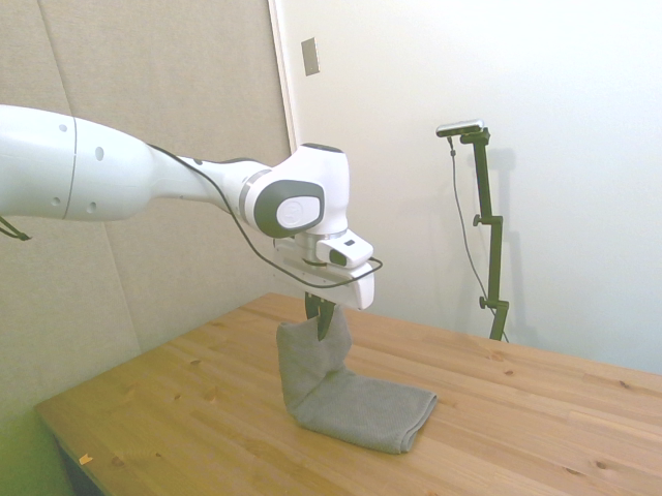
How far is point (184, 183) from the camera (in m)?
0.588
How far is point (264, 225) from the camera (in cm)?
56.6
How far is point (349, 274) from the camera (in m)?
0.649
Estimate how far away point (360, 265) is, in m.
0.641
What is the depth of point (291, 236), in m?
0.722
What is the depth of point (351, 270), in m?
0.633
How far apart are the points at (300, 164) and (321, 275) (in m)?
0.196
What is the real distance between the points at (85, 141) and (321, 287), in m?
0.405
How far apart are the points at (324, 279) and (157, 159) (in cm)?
31.3
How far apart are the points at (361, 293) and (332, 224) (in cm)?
11.7
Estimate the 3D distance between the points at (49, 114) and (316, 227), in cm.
35.6
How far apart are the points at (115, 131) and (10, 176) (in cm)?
10.8
